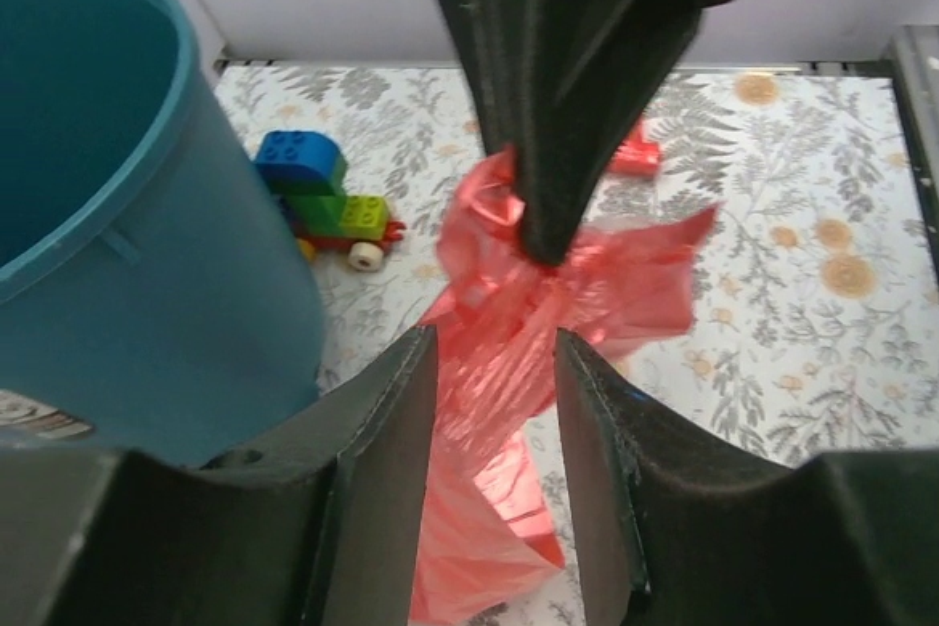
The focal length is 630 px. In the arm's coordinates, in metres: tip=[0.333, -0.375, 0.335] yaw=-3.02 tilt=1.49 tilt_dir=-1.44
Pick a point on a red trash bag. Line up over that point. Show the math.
Red trash bag: pixel (621, 288)
Where the gripper would land: (498, 354)
Gap right in the picture ≈ 0.031 m
Gap up in the picture ≈ 0.017 m
Picture right, in the arm's axes = (cos(yaw), sin(yaw)) = (cos(-3.02), sin(-3.02)) = (-0.993, -0.121)
Picture up, in the arm's axes = (-sin(yaw), cos(yaw)) = (0.121, -0.993)
Move = gap right * picture right + gap up * picture up = 0.031 * (-0.993, -0.121) + 0.017 * (0.121, -0.993) = (-0.029, -0.021) m
Target = tip + move = (0.333, -0.375) + (-0.029, -0.021) = (0.304, -0.396) m
Distance to move = sqrt((-0.029)^2 + (-0.021)^2) = 0.036 m
Lined up before the move (within 0.02 m)? 0.036 >= 0.02, so no
